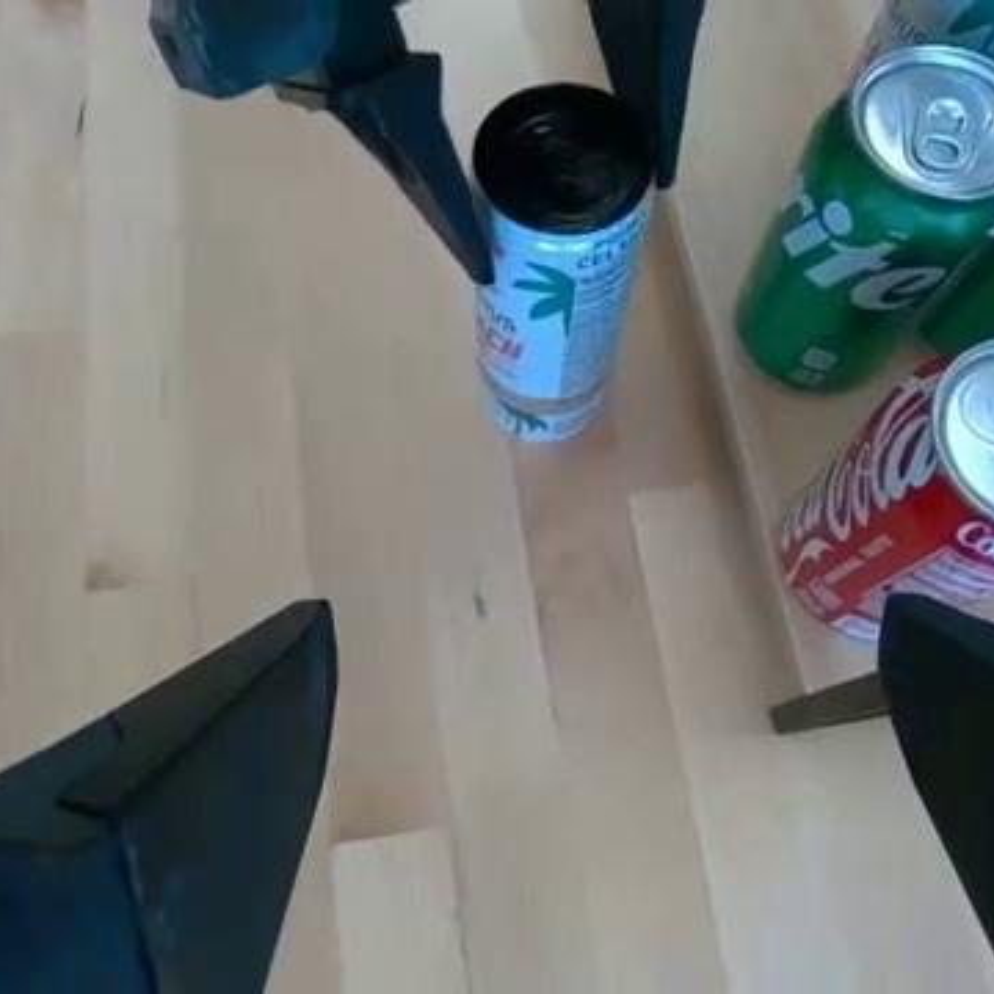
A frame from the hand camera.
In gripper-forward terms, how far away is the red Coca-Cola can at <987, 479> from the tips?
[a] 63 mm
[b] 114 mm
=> b
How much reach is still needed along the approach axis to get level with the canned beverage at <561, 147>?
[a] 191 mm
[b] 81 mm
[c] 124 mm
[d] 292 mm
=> a
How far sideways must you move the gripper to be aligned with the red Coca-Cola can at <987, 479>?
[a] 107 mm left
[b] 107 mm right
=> b
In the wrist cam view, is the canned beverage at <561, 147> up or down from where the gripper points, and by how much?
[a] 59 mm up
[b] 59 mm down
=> a
